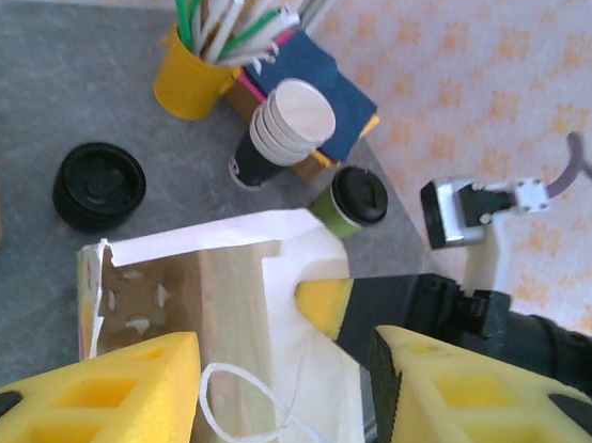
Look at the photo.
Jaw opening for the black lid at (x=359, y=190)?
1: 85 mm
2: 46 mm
1: 85 mm
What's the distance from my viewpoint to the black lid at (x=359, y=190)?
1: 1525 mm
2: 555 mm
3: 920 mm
2: 555 mm
